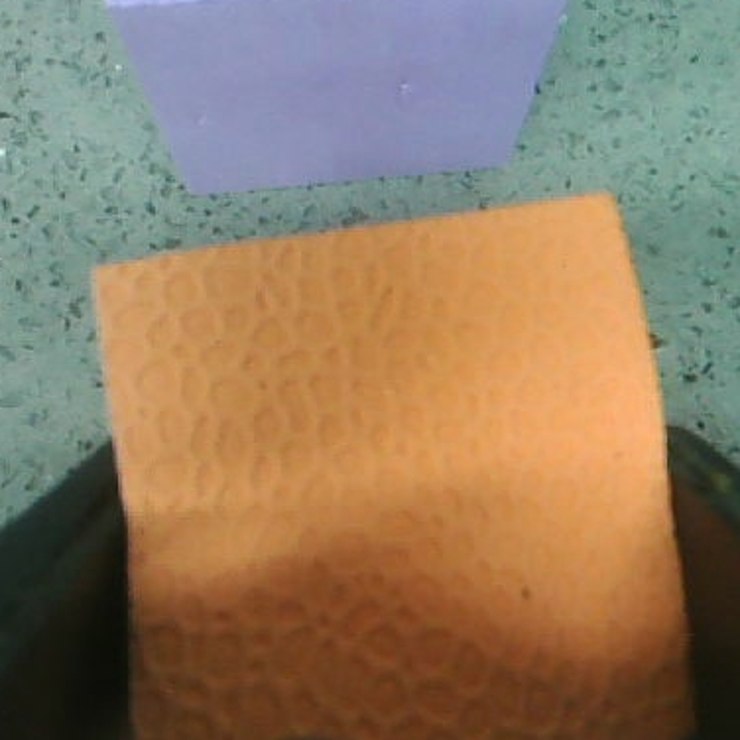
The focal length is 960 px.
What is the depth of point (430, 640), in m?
0.095
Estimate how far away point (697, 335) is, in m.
0.171
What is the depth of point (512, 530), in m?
0.098
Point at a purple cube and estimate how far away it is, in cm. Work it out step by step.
Pixel: (337, 12)
Endpoints: (113, 18), (557, 18)
Size in the image = 557 - 113 = 444 px
Actual size ≈ 5.9 cm
Depth = focal length × actual size / size in the image = 960 × 5.9 / 444 = 12.8 cm
